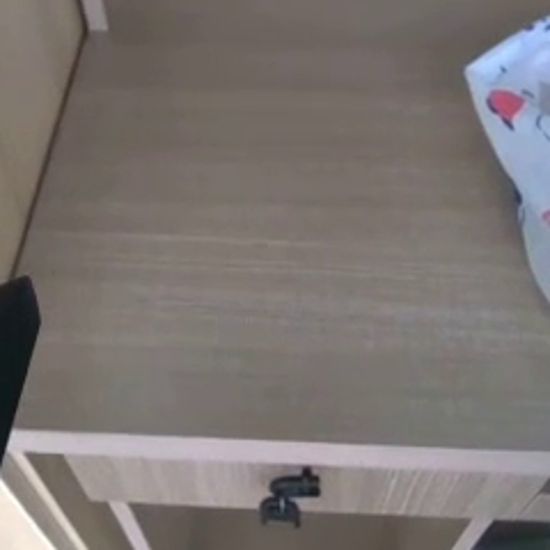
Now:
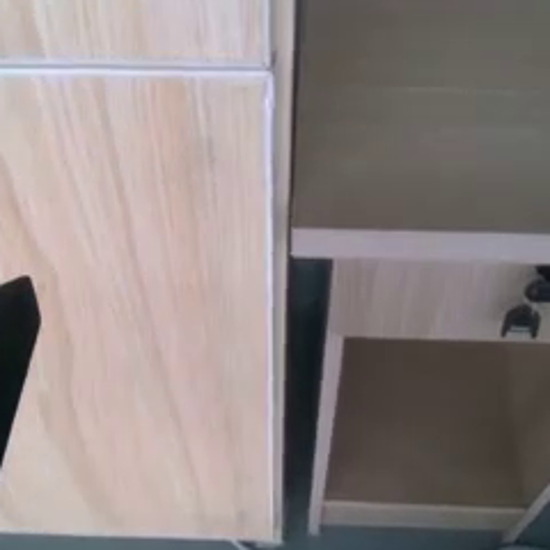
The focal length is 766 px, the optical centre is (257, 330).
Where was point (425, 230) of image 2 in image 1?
[127, 431]
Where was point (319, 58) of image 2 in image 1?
[63, 194]
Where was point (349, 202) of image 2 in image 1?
[48, 391]
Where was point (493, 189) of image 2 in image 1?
[221, 375]
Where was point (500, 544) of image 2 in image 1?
out of view
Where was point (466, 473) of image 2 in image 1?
out of view
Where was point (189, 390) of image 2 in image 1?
out of view
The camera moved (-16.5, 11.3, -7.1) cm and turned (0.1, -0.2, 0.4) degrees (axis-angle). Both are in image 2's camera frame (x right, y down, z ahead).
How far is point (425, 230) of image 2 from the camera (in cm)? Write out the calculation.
Same point in image 1: (127, 431)
Lens distortion: small
Corrected for the turn = (127, 431) rotated by (-0.1, 0.2, -0.4) degrees = (130, 433)
Parallax in x = 130 - 425 = -295 px
Pixels from centre = 130 - 257 = -127 px
Depth = (focal length · move right - pixels from centre · move ahead) / parallax = (766 · (-16.5) - (-127) · (-7.1)) / (-295) = (-12639 - 901.7) / (-295) = -13540.7 / (-295) = 45.9 cm
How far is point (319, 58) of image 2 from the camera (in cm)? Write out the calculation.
Same point in image 1: (63, 194)
Lens distortion: small
Corrected for the turn = (63, 194) rotated by (-0.1, 0.2, -0.4) degrees = (65, 197)
Parallax in x = 65 - 319 = -254 px
Pixels from centre = 65 - 257 = -192 px
Depth = (focal length · move right - pixels from centre · move ahead) / parallax = (766 · (-16.5) - (-192) · (-7.1)) / (-254) = (-12639 - 1363.2) / (-254) = -14002.2 / (-254) = 55.1 cm
